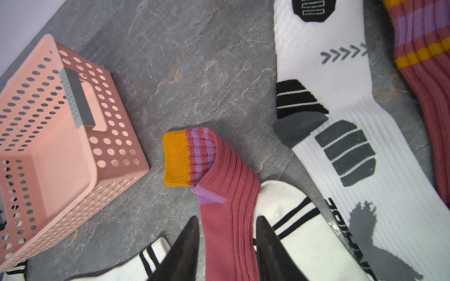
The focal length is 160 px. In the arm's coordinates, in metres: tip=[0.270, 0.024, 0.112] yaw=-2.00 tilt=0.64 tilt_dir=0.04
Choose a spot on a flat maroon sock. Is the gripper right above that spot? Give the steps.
Flat maroon sock: at (226, 185)
Spot straight below the gripper: (251, 192)
Gap right in the image ≈ -0.027 m
Gap up in the image ≈ 0.007 m
Image right, in the arm's axes = (cos(yaw), sin(yaw)) = (cos(-2.00), sin(-2.00)) = (-0.416, -0.909)
Image up, in the arm's axes = (-sin(yaw), cos(yaw)) = (0.909, -0.416)
Move = gap right · image right + gap up · image up = -0.027 · (-0.416, -0.909) + 0.007 · (0.909, -0.416) = (0.018, 0.022) m
New position = tip + move = (0.270, 0.024) + (0.018, 0.022) = (0.288, 0.046) m
Length of the move = √(0.018² + 0.022²) = 0.028 m
Lined up (within 0.02 m)? 0.028 ≥ 0.02, so no
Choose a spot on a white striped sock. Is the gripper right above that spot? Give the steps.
White striped sock: at (297, 233)
Spot straight below the gripper: (251, 192)
Gap right in the image ≈ 0.046 m
Gap up in the image ≈ -0.041 m
Image right, in the arm's axes = (cos(yaw), sin(yaw)) = (cos(-2.00), sin(-2.00)) = (-0.416, -0.909)
Image up, in the arm's axes = (-sin(yaw), cos(yaw)) = (0.909, -0.416)
Move = gap right · image right + gap up · image up = 0.046 · (-0.416, -0.909) + (-0.041) · (0.909, -0.416) = (-0.056, -0.025) m
New position = tip + move = (0.270, 0.024) + (-0.056, -0.025) = (0.214, -0.001) m
Length of the move = √((-0.056)² + (-0.025)²) = 0.061 m
Lined up (within 0.02 m)? 0.061 ≥ 0.02, so no
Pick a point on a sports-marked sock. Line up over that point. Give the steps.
Sports-marked sock: at (341, 126)
Spot straight below the gripper: (251, 192)
Gap right in the image ≈ 0.088 m
Gap up in the image ≈ 0.065 m
Image right, in the arm's axes = (cos(yaw), sin(yaw)) = (cos(-2.00), sin(-2.00)) = (-0.416, -0.909)
Image up, in the arm's axes = (-sin(yaw), cos(yaw)) = (0.909, -0.416)
Move = gap right · image right + gap up · image up = 0.088 · (-0.416, -0.909) + 0.065 · (0.909, -0.416) = (0.022, -0.107) m
New position = tip + move = (0.270, 0.024) + (0.022, -0.107) = (0.292, -0.083) m
Length of the move = √(0.022² + (-0.107)²) = 0.109 m
Lined up already (within 0.02 m)? 0.109 ≥ 0.02, so no
